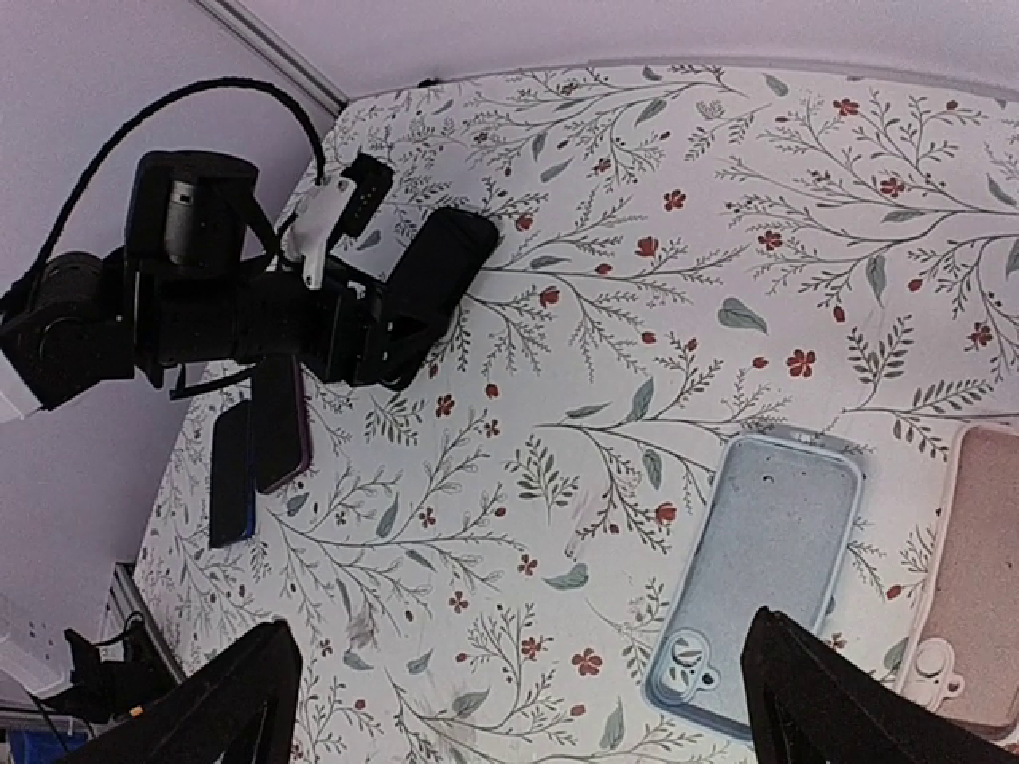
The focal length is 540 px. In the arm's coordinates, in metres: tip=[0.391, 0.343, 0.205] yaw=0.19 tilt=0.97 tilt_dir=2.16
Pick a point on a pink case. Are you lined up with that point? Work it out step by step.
Pink case: pixel (967, 565)
Going straight down, the gripper lands at: (709, 614)
Offset right in the picture ≈ 0.134 m
Offset up in the picture ≈ 0.000 m
Picture right, in the arm's axes = (cos(yaw), sin(yaw)) = (cos(0.19), sin(0.19)) = (0.982, 0.189)
Picture up, in the arm's axes = (-sin(yaw), cos(yaw)) = (-0.189, 0.982)
Move = offset right · picture right + offset up · picture up = 0.134 · (0.982, 0.189) + 0.000 · (-0.189, 0.982) = (0.132, 0.025) m
Goal = tip + move = (0.391, 0.343) + (0.132, 0.025) = (0.523, 0.368) m
Length of the move = √(0.132² + 0.025²) = 0.134 m
Lined up (within 0.02 m)? 0.134 ≥ 0.02, so no
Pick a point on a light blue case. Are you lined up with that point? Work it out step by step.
Light blue case: pixel (776, 524)
Going straight down, the gripper lands at: (709, 614)
Offset right in the picture ≈ 0.039 m
Offset up in the picture ≈ 0.040 m
Picture right, in the arm's axes = (cos(yaw), sin(yaw)) = (cos(0.19), sin(0.19)) = (0.982, 0.189)
Picture up, in the arm's axes = (-sin(yaw), cos(yaw)) = (-0.189, 0.982)
Move = offset right · picture right + offset up · picture up = 0.039 · (0.982, 0.189) + 0.040 · (-0.189, 0.982) = (0.031, 0.047) m
Goal = tip + move = (0.391, 0.343) + (0.031, 0.047) = (0.422, 0.390) m
Length of the move = √(0.031² + 0.047²) = 0.056 m
Lined up (within 0.02 m)? 0.056 ≥ 0.02, so no
